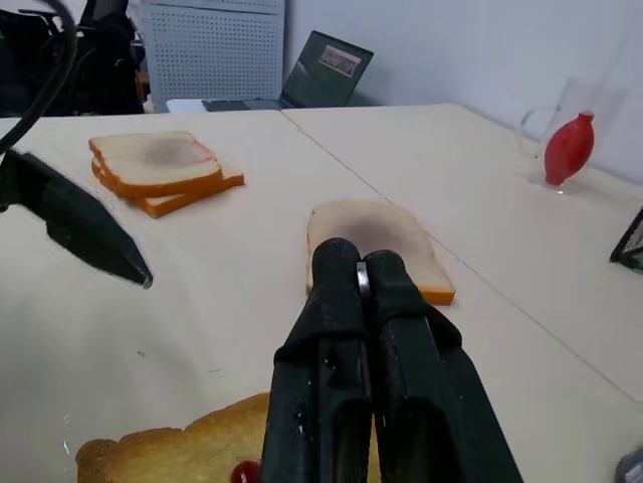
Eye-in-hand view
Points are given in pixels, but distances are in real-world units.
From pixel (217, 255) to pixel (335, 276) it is 0.25 m.
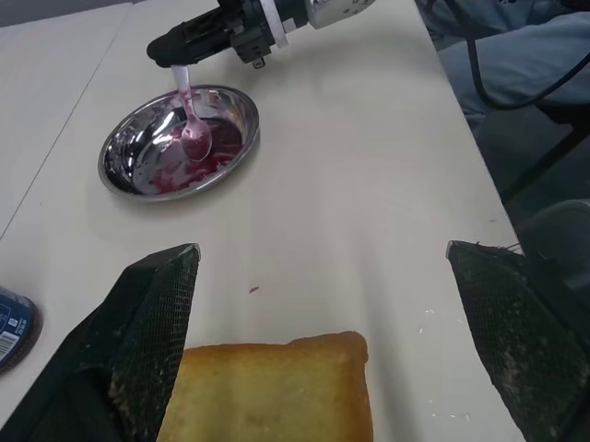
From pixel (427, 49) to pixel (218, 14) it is 0.20 m.
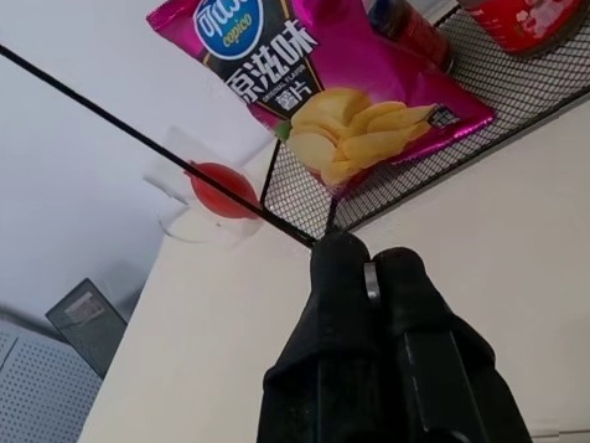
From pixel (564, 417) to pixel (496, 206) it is 0.12 m.
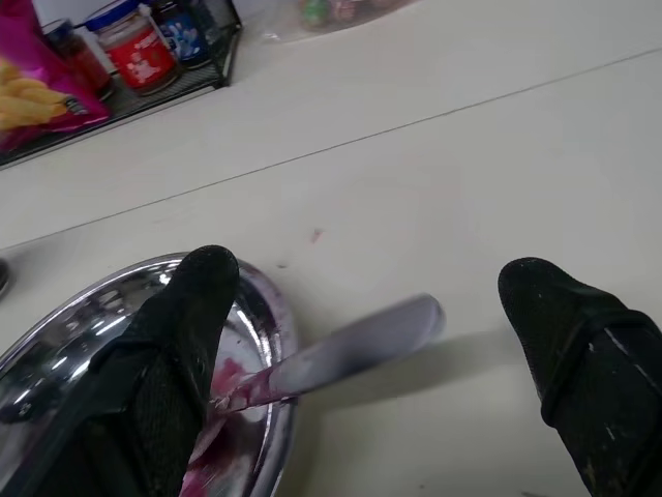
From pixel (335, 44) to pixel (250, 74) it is 0.09 m.
